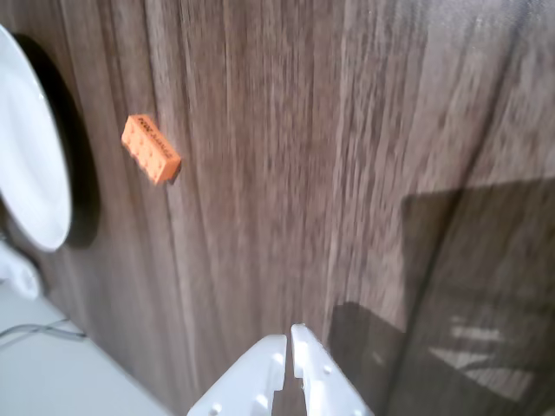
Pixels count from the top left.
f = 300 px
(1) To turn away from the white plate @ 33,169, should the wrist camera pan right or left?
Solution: Right.
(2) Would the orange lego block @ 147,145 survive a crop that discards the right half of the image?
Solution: Yes.
